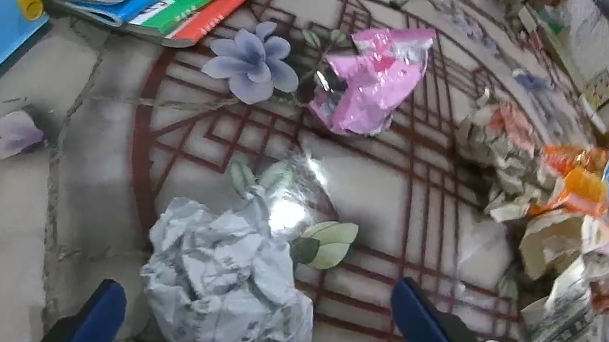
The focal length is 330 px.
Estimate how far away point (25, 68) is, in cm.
19.0
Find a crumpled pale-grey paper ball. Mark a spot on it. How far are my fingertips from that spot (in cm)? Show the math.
Where the fingertips would meet: pixel (258, 274), depth ≈ 13.1 cm
Crumpled pale-grey paper ball: pixel (224, 292), depth ≈ 10.8 cm
Forward = object depth - fingertip depth = 10.8 - 13.1 = -2.3 cm
Right of the fingertips ≈ -1.2 cm
Down from the fingertips ≈ 0.1 cm
Total distance = √(forward² + right² + down²) = √((-2.3)² + (-1.2)² + 0.1²) = 2.6 cm
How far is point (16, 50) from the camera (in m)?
0.194
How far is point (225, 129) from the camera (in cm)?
19.7
